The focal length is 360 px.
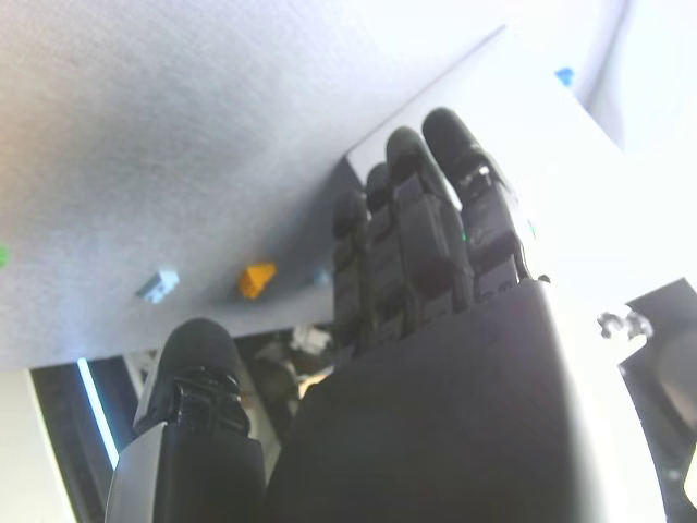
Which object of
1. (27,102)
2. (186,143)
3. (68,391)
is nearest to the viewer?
(27,102)

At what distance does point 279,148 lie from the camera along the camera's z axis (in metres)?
0.24

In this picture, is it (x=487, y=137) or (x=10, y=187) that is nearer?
(x=10, y=187)

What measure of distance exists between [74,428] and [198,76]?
0.59 metres

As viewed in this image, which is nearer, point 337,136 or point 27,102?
point 27,102

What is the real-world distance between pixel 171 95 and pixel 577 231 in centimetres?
23.0

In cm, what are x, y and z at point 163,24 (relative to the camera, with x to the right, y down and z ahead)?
(-8.3, -10.1, 14.0)

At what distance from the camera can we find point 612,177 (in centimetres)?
21.1

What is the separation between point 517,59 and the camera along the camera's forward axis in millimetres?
236

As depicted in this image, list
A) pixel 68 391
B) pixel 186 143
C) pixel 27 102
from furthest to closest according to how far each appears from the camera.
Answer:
1. pixel 68 391
2. pixel 186 143
3. pixel 27 102

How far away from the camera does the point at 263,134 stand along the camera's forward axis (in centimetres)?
21.9

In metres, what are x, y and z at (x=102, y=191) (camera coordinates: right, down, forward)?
(-0.149, -0.048, 0.197)

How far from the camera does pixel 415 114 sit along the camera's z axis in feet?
0.85

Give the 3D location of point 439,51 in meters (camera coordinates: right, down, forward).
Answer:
(0.043, -0.147, 0.232)

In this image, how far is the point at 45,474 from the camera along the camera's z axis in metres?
0.47

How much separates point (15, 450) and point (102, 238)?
0.46 meters

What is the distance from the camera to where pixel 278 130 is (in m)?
0.22

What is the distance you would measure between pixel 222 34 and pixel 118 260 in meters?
0.18

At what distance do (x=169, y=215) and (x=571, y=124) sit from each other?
0.875 feet

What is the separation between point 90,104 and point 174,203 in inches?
3.42

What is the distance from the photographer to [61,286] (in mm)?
249

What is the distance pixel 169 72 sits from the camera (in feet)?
0.52
